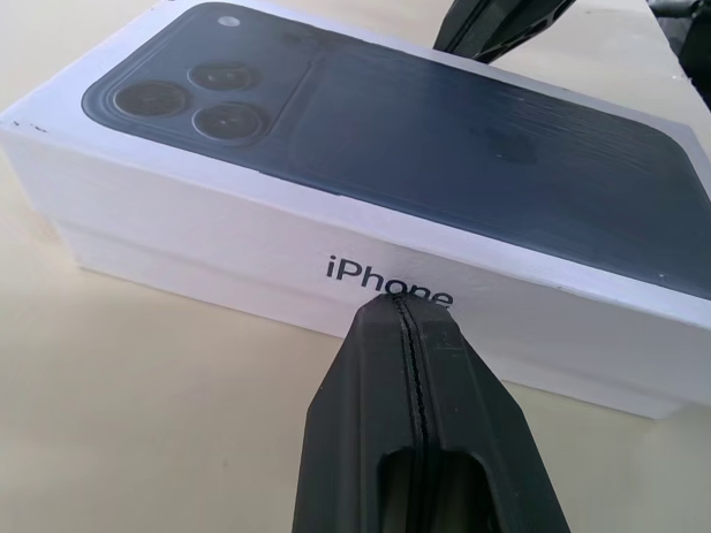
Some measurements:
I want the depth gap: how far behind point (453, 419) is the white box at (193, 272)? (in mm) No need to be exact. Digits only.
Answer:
52
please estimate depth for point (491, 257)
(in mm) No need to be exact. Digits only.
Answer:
89
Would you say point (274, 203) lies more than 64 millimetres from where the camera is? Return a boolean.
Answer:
true
